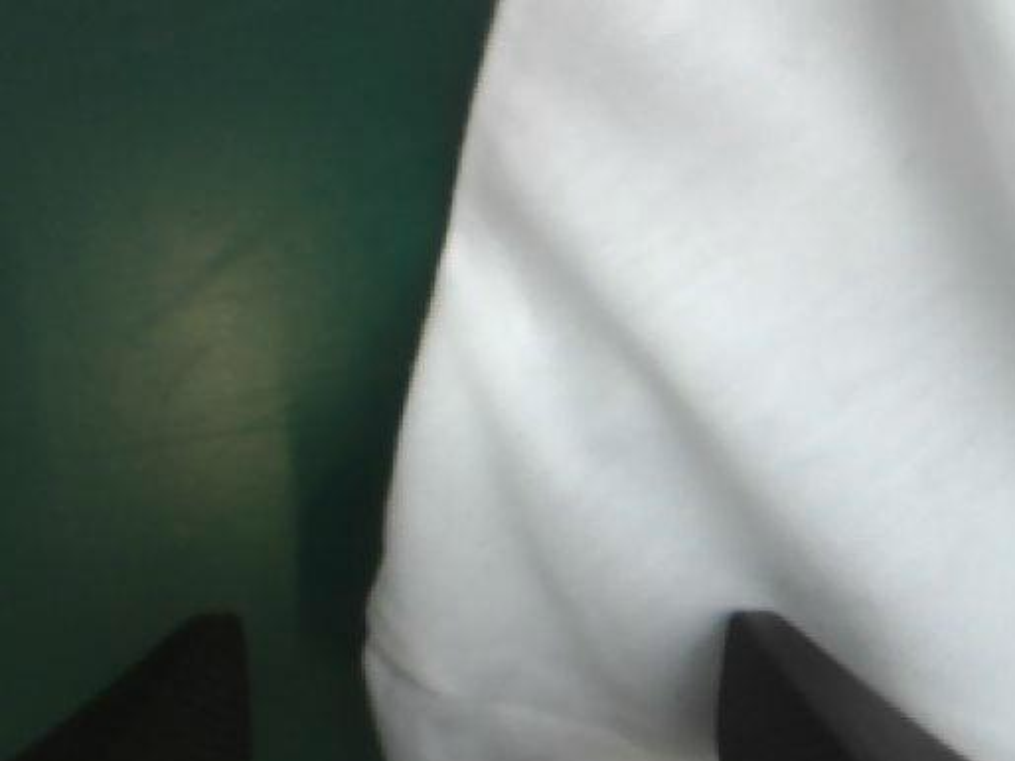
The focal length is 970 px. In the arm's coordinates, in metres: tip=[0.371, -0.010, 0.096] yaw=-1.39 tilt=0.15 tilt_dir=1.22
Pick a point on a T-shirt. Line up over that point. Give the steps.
T-shirt: at (747, 356)
Going straight down, the gripper lands at: (499, 657)
Gap right in the picture ≈ 0.029 m
Gap up in the picture ≈ 0.040 m
Picture right, in the arm's axes = (cos(yaw), sin(yaw)) = (cos(-1.39), sin(-1.39)) = (0.180, -0.984)
Picture up, in the arm's axes = (-sin(yaw), cos(yaw)) = (0.984, 0.180)
Move = gap right × picture right + gap up × picture up = 0.029 × (0.180, -0.984) + 0.040 × (0.984, 0.180) = (0.045, -0.021) m
Target = tip + move = (0.371, -0.010) + (0.045, -0.021) = (0.416, -0.031) m
Length of the move = √(0.045² + (-0.021)²) = 0.050 m
Lined up before the move (within 0.02 m)? 0.050 ≥ 0.02, so no
